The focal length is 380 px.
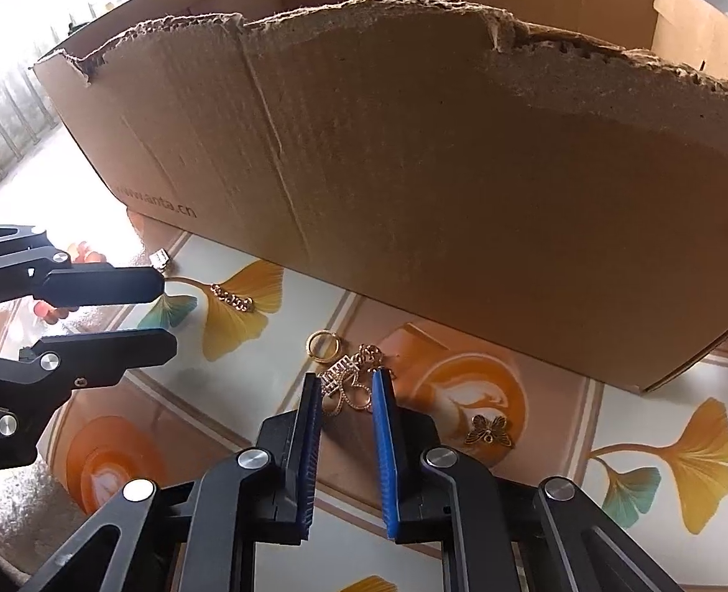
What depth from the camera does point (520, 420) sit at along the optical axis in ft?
0.39

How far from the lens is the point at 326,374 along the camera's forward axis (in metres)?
0.13

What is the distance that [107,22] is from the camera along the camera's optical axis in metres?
0.14

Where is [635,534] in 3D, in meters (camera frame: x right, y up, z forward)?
(0.093, -0.081, 0.086)

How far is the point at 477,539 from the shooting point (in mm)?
56

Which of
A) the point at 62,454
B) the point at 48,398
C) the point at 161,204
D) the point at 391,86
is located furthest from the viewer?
the point at 161,204

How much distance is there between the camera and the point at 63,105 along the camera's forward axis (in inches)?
4.96

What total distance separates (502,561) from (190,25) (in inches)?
5.04

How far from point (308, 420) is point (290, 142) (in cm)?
7.2

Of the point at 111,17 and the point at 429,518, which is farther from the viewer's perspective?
the point at 111,17

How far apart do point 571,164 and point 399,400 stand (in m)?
0.09

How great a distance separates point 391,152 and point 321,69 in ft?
0.08

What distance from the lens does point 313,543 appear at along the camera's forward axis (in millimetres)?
102

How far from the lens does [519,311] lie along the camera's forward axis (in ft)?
0.36

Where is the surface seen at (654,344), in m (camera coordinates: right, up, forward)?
(0.086, -0.014, 0.088)

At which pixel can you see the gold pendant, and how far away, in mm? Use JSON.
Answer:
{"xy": [344, 382], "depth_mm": 132}

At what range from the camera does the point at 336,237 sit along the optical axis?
0.12 m

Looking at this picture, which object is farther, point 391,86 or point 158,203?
point 158,203
